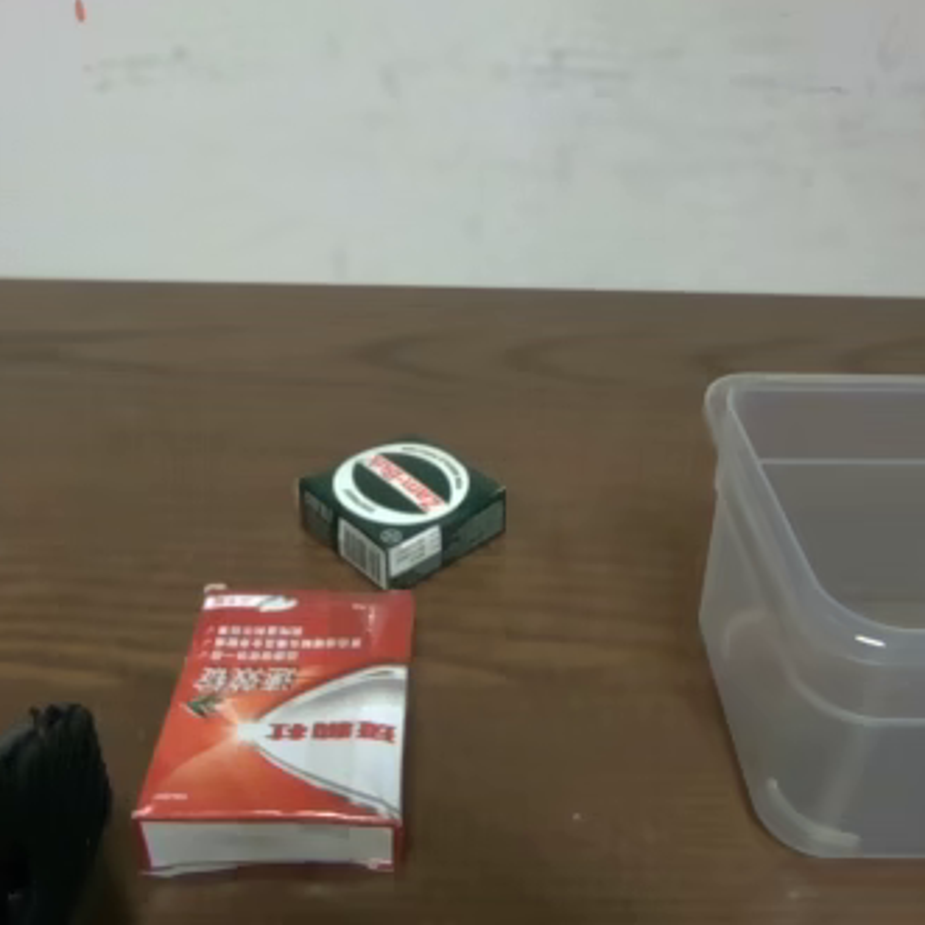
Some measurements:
**Question:** Which image direction, left or right, takes a centred tool toward the red box at (272, 781)?
**Answer:** left

**Question:** Is a left pan the correct fix for the red box at (272, 781) being off-centre?
**Answer:** yes

